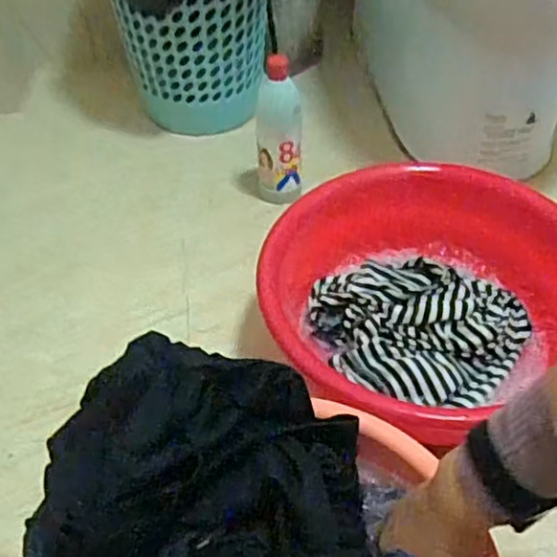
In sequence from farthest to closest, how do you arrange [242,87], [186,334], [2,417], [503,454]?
[242,87], [186,334], [2,417], [503,454]

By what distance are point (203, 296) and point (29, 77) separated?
526mm

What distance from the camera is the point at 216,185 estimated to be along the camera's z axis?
38.73 inches

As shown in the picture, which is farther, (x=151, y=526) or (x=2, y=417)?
(x=2, y=417)

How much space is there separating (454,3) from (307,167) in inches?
11.61

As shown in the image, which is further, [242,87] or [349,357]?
[242,87]

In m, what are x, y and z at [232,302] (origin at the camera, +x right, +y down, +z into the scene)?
(-0.057, 0.034, 0.827)

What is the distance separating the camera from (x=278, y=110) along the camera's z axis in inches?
41.75

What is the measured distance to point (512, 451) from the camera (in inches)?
15.49

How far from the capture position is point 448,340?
72.6 centimetres

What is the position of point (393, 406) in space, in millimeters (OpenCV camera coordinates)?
(103, 115, 572)

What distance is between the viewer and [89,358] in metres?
0.766

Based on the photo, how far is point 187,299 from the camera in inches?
32.43

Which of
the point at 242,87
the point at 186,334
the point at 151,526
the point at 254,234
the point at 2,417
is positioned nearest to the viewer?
the point at 151,526

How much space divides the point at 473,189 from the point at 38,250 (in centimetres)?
55.7

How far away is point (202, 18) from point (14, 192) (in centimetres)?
35.9

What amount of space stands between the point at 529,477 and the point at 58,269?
65.1 cm

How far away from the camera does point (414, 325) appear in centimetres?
73.4

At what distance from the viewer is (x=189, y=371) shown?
1.655 feet

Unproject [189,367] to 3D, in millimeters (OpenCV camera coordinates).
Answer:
(-69, 71, 509)

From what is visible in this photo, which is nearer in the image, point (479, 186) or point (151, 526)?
point (151, 526)

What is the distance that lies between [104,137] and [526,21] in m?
0.622

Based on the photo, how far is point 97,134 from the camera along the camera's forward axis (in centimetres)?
106.5
